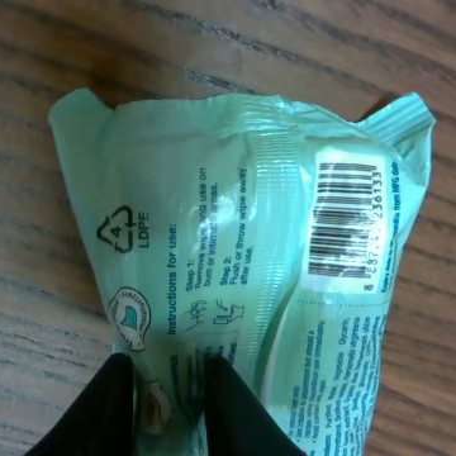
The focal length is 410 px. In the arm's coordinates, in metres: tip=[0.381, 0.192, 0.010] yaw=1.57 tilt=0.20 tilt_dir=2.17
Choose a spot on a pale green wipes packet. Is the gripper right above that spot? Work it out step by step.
Pale green wipes packet: pixel (247, 196)
Where the gripper would land: (171, 377)
Offset right in the picture ~ 0.015 m
Offset up in the picture ~ 0.043 m
Picture right, in the arm's axes = (cos(yaw), sin(yaw)) = (cos(1.57), sin(1.57)) = (0.001, 1.000)
Picture up, in the arm's axes = (-sin(yaw), cos(yaw)) = (-1.000, 0.001)
Move = offset right * picture right + offset up * picture up = 0.015 * (0.001, 1.000) + 0.043 * (-1.000, 0.001) = (-0.043, 0.015) m
New position = tip + move = (0.381, 0.192) + (-0.043, 0.015) = (0.338, 0.207) m
Distance to move = sqrt((-0.043)**2 + 0.015**2) = 0.046 m
Lined up (within 0.02 m)? 0.046 >= 0.02, so no
